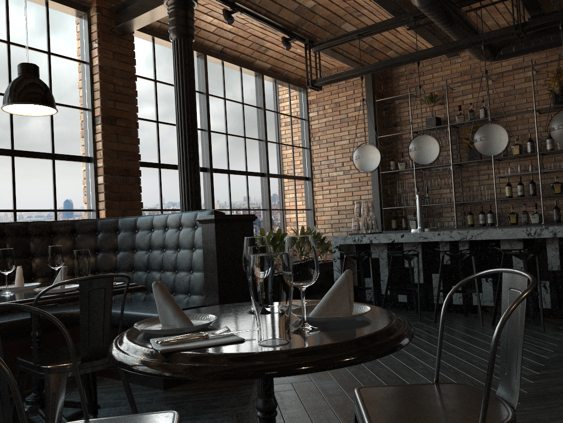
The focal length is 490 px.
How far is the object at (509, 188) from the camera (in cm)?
677.3
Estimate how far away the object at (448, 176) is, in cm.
717.9
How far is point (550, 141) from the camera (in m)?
6.426
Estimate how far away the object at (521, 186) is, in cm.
670.6
